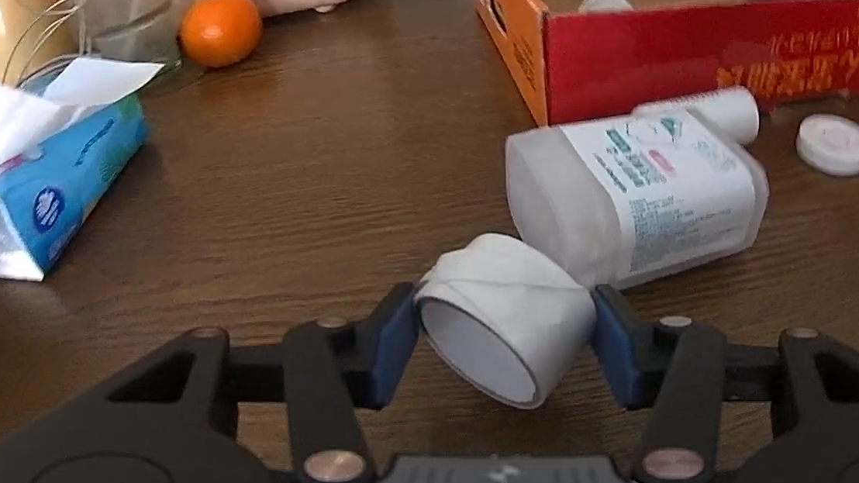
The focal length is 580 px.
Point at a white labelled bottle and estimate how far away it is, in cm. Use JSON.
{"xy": [634, 196], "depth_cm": 18.5}
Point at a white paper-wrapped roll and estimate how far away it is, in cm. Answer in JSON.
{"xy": [502, 325], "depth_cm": 12.7}
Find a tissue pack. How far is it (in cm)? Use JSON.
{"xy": [37, 183], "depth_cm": 21.8}
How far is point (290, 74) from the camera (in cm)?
38.7
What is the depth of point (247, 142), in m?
0.316
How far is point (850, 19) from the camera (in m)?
0.275
